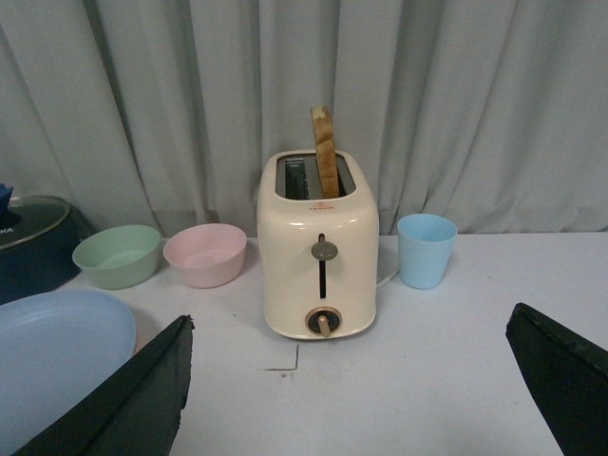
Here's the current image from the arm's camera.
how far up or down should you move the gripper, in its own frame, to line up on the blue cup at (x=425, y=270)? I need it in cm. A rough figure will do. Down 22 cm.
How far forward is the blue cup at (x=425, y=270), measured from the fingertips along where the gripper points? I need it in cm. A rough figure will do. About 32 cm.
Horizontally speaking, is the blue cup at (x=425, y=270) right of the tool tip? Yes.
